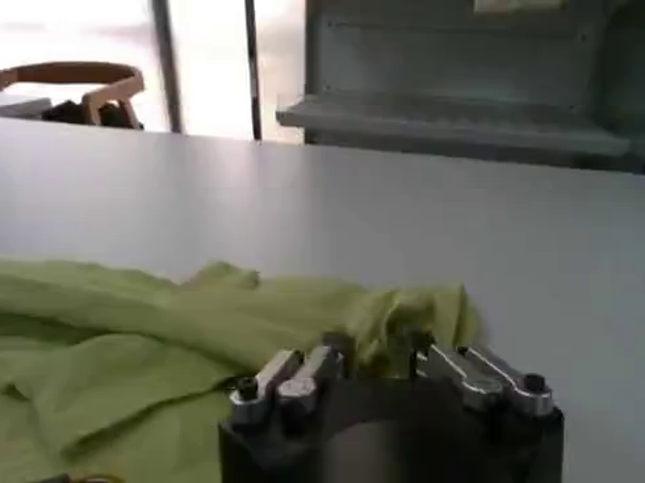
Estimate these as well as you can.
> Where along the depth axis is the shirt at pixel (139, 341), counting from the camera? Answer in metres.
Approximately 0.253 metres.
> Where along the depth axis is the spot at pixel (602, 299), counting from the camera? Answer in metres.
Approximately 0.293 metres.
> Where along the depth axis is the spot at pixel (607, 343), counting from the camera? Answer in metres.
Approximately 0.250 metres.
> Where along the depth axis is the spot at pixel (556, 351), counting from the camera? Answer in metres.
Approximately 0.245 metres.
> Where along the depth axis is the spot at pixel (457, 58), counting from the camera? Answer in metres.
Approximately 1.373 metres.
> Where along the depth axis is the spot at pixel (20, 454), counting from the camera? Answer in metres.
Approximately 0.202 metres.
